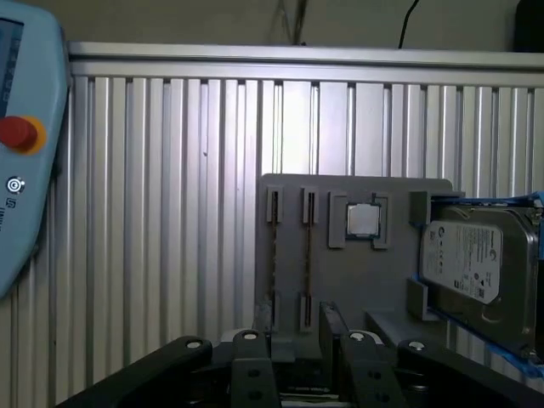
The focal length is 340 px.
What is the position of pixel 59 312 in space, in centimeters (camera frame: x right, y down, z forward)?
(-22.7, 11.1, 35.5)

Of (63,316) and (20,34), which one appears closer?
(20,34)

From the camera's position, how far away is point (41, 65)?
0.318m

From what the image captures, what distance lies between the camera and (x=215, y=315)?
14.11 inches

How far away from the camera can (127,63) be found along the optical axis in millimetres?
349

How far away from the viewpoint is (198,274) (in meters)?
0.358

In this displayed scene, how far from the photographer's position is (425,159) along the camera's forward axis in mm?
361

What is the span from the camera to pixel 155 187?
355 mm

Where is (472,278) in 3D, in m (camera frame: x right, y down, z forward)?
(0.159, 0.056, 0.265)

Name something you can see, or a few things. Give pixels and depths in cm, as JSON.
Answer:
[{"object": "square processor chip", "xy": [363, 221], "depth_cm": 34.1}, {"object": "ram", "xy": [274, 256], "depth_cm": 34.9}, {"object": "grey holder", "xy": [357, 281], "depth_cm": 35.4}, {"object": "pale blue pendant", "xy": [25, 153], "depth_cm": 31.8}, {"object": "slatted table", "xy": [171, 213], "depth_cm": 35.6}, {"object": "silver hard drive", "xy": [476, 264], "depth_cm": 26.0}]

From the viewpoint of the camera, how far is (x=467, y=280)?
0.270 meters

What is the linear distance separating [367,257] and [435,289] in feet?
0.231

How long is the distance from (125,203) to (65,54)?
6.21 inches

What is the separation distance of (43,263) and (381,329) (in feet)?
1.153

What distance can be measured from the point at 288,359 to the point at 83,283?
229 mm

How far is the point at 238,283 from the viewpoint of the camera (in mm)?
359
